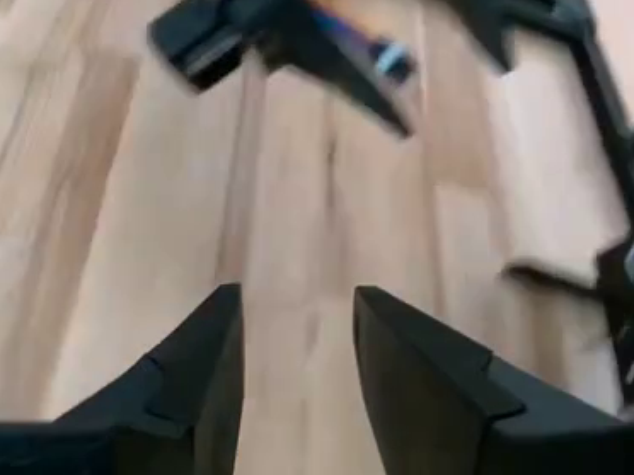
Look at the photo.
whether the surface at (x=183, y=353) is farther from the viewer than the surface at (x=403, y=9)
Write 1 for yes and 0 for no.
0
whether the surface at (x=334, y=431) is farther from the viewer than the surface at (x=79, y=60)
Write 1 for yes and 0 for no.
0
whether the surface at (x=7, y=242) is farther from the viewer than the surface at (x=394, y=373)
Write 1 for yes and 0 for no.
1
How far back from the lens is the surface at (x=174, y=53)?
0.21 metres
